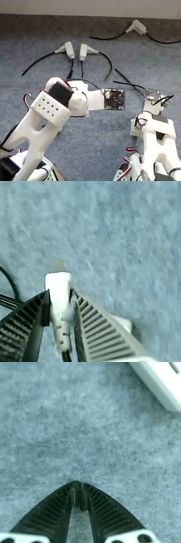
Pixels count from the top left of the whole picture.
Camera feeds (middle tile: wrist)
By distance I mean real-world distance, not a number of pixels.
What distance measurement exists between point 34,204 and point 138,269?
120 millimetres

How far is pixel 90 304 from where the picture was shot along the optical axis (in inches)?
4.58

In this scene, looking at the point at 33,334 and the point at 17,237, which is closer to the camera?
the point at 33,334

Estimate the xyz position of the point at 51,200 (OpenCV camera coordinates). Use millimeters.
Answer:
(-37, -69, 214)

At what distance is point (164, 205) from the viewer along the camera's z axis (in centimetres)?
20.0

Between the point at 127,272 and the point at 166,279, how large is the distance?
3.5 cm

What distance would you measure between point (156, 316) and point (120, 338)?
147 millimetres

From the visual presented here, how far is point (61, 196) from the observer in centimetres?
21.2

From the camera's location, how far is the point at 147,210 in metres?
0.203

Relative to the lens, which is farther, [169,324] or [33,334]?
[169,324]

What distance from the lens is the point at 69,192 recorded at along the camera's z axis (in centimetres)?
20.9

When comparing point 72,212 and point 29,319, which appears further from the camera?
point 72,212

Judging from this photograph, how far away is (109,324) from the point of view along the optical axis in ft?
0.332

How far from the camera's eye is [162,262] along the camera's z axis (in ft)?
0.704

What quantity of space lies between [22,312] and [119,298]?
0.138m

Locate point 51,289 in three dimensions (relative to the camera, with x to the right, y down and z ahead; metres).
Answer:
(-0.022, 0.011, 0.130)

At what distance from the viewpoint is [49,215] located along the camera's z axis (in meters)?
0.219
